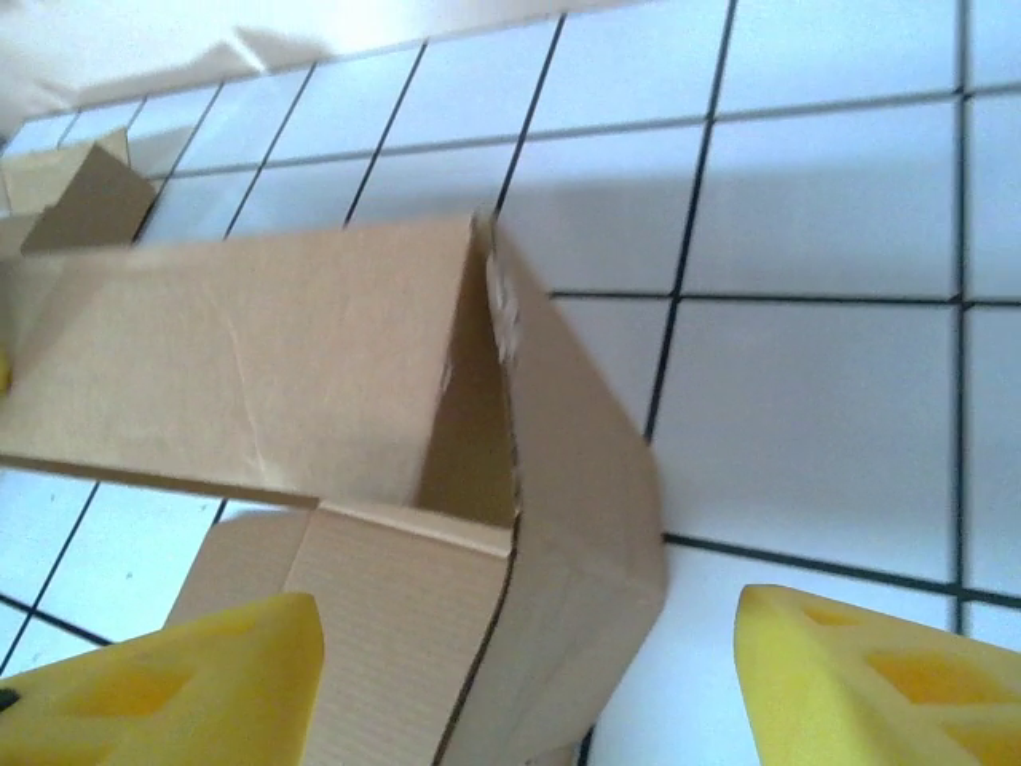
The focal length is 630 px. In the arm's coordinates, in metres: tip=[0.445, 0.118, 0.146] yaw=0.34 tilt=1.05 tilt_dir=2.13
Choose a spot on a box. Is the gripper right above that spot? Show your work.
Box: pixel (388, 382)
Going straight down, the gripper lands at: (670, 698)
Offset right in the image ≈ -0.020 m
Offset up in the image ≈ 0.040 m
Image right, in the arm's axes = (cos(yaw), sin(yaw)) = (cos(0.34), sin(0.34)) = (0.943, 0.333)
Image up, in the arm's axes = (-sin(yaw), cos(yaw)) = (-0.333, 0.943)
Move = offset right × image right + offset up × image up = -0.020 × (0.943, 0.333) + 0.040 × (-0.333, 0.943) = (-0.032, 0.031) m
New position = tip + move = (0.445, 0.118) + (-0.032, 0.031) = (0.413, 0.149) m
Length of the move = √((-0.032)² + 0.031²) = 0.045 m
Lined up (within 0.02 m)? 0.045 ≥ 0.02, so no
